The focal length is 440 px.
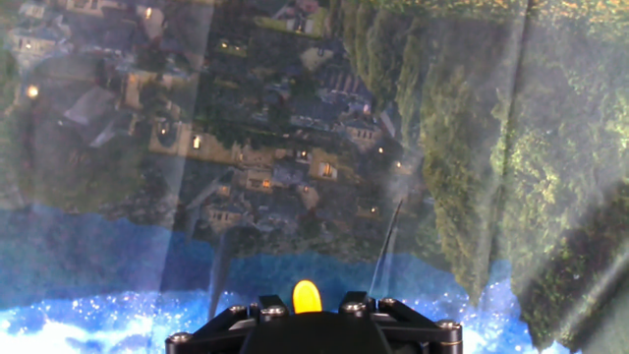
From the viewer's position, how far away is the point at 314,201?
285 mm

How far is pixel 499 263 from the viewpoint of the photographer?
28.9cm

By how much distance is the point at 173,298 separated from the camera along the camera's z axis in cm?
28.1

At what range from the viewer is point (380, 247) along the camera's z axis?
0.939ft

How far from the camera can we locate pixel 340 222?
28.5 cm

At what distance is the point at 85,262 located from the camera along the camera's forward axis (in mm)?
279

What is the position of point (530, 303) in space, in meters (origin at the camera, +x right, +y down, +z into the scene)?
(0.137, 0.078, 0.289)

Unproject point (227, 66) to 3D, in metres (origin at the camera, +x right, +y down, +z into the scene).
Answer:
(-0.058, -0.075, 0.284)

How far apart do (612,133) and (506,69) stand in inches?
3.24

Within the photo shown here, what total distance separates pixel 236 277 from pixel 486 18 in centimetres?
23.3

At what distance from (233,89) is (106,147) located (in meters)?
0.087

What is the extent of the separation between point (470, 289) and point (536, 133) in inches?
4.35

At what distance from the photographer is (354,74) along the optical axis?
28.7cm

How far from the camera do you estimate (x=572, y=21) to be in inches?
11.56

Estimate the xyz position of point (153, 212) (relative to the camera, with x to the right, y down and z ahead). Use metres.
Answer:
(-0.104, 0.019, 0.281)

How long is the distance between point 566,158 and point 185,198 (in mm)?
248

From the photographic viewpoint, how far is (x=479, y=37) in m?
0.291

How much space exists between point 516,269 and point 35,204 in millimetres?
308
